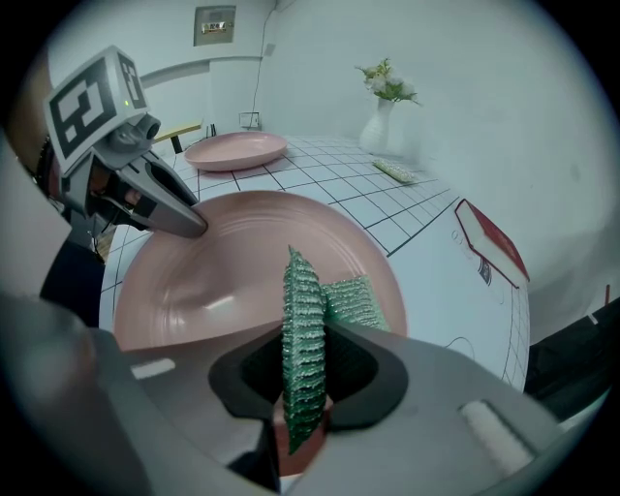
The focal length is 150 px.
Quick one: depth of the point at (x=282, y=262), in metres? That's 0.15m.
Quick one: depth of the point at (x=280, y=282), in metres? That's 0.13m.
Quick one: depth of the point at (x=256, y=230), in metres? That's 0.16m.
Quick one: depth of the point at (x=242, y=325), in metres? That's 0.11m.
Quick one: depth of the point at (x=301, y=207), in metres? That's 0.17m.
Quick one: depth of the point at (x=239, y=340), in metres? That's 0.07m.
